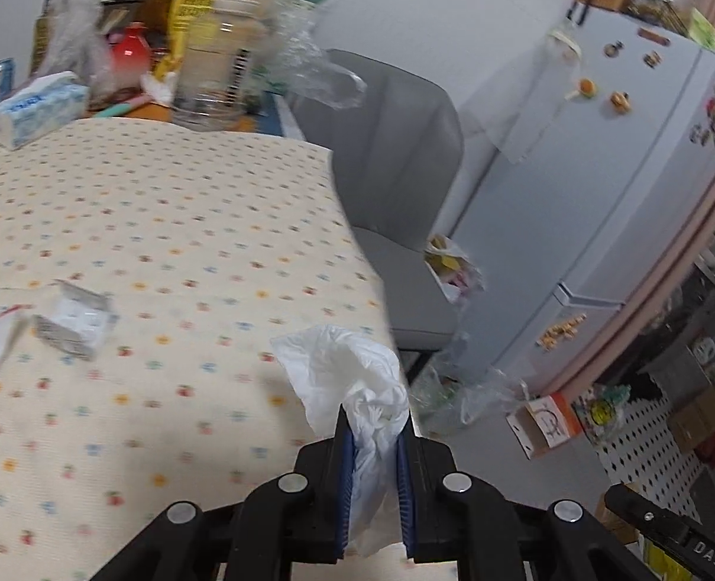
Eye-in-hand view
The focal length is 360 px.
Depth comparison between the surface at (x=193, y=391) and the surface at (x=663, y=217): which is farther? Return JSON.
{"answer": "surface at (x=663, y=217)"}
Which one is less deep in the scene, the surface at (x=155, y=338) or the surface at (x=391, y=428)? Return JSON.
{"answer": "surface at (x=391, y=428)"}
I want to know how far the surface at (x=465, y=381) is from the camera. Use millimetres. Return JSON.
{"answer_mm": 1118}
